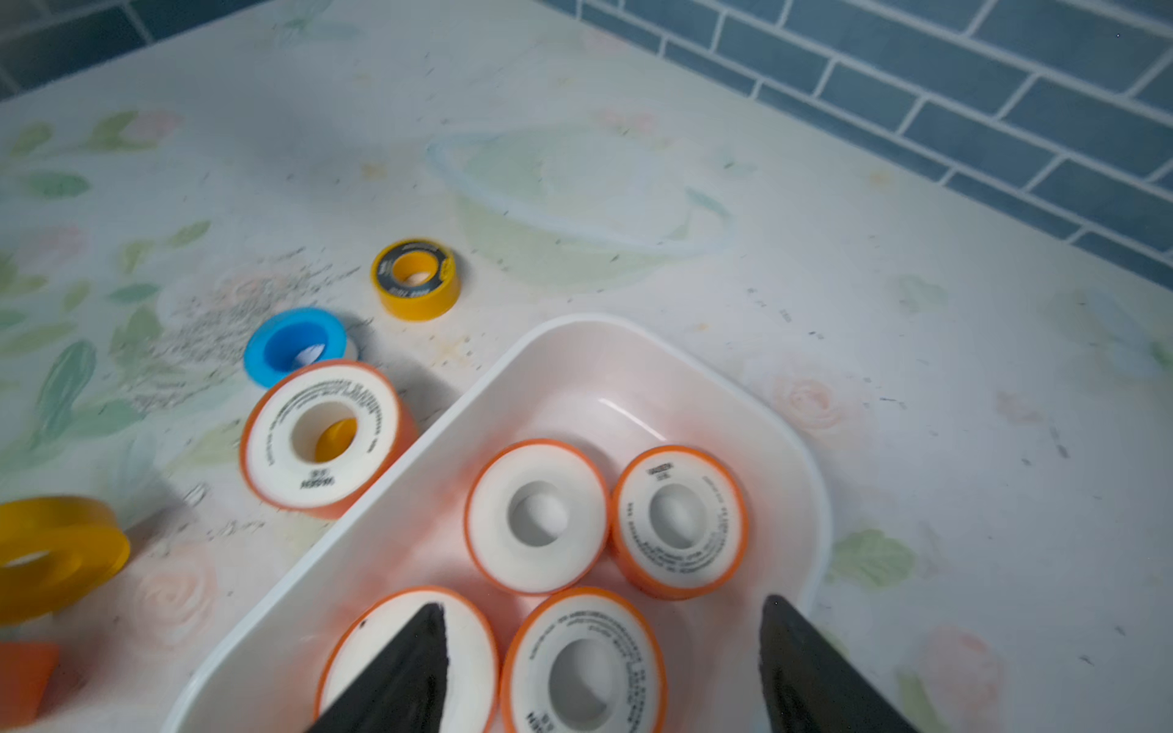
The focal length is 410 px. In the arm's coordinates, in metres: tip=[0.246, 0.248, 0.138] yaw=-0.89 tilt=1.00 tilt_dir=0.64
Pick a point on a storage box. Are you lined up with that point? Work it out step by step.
Storage box: at (635, 357)
Going straight down, the gripper lands at: (579, 627)
Gap right in the picture ≈ 0.028 m
Gap up in the picture ≈ 0.125 m
Picture right, in the arm's axes = (cos(yaw), sin(yaw)) = (cos(-0.89), sin(-0.89)) = (0.629, -0.777)
Picture up, in the arm's axes = (-sin(yaw), cos(yaw)) = (0.777, 0.629)
Move = gap right * picture right + gap up * picture up = 0.028 * (0.629, -0.777) + 0.125 * (0.777, 0.629) = (0.115, 0.057) m
Target = tip + move = (0.246, 0.248) + (0.115, 0.057) = (0.361, 0.305) m
Distance to move = sqrt(0.115^2 + 0.057^2) = 0.128 m
Lined up (within 0.02 m)? 0.128 >= 0.02, so no
